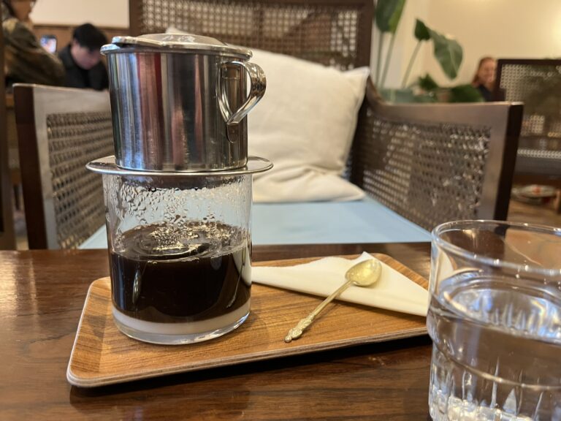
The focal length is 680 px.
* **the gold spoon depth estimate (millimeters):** 415
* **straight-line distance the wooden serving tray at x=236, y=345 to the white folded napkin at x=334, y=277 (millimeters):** 96
